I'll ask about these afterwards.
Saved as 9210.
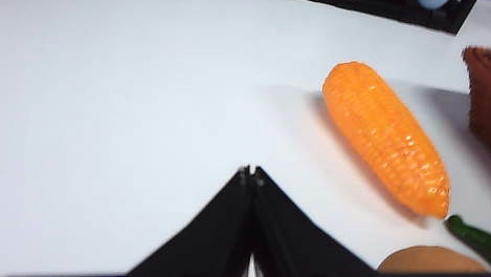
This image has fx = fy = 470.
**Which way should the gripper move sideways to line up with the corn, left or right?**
right

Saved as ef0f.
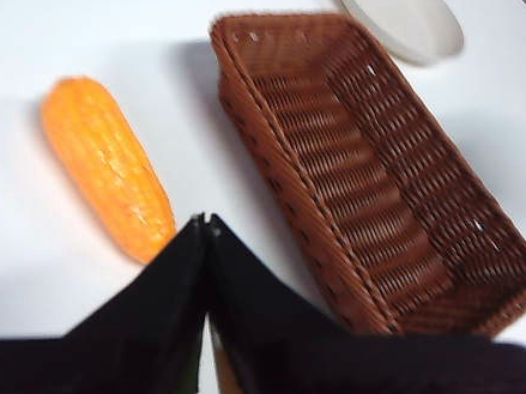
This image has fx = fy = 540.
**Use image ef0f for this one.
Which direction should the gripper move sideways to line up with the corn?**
left

